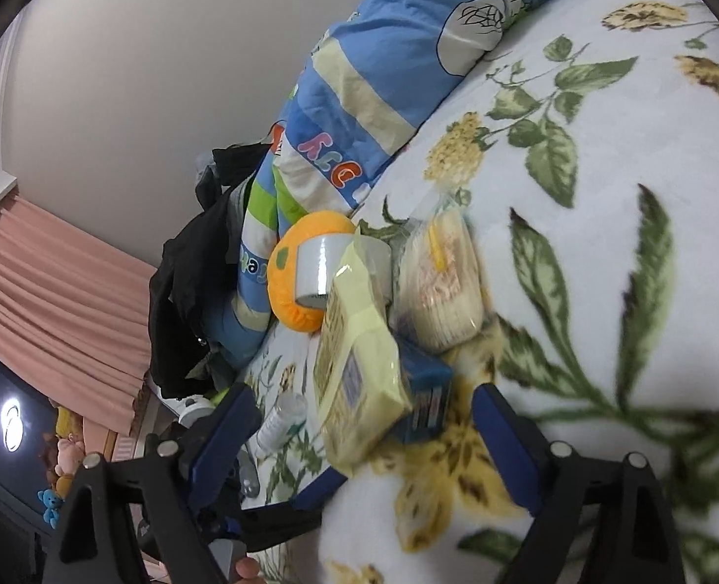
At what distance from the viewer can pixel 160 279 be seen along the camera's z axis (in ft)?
1.89

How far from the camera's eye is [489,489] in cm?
10.2

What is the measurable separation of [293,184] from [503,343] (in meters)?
0.37

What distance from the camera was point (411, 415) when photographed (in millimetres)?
144

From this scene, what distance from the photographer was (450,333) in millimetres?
162

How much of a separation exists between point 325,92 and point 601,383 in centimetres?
40.5

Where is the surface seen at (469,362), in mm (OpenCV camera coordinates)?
(59, 38, 151)

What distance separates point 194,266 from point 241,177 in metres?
0.22

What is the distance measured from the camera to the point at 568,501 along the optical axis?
0.05m

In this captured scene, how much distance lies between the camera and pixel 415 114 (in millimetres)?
315

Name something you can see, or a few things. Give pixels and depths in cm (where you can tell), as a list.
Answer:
- striped blue quilt (362, 97): 31.1 cm
- small blue box (423, 382): 14.2 cm
- clear labelled bottle (281, 420)
- clear snack bag (441, 278)
- white tape roll (313, 268): 22.5 cm
- yellow tissue pack (357, 356): 12.9 cm

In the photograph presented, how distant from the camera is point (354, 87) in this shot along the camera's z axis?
12.00 inches

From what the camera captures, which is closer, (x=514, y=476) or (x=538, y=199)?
(x=514, y=476)

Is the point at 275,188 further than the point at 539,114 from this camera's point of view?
Yes

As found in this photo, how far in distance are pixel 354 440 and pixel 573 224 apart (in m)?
0.16

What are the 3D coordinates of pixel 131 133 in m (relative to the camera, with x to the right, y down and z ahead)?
(-0.929, -0.656, 0.837)

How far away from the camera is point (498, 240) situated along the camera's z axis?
0.17m

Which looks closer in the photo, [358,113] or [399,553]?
[399,553]
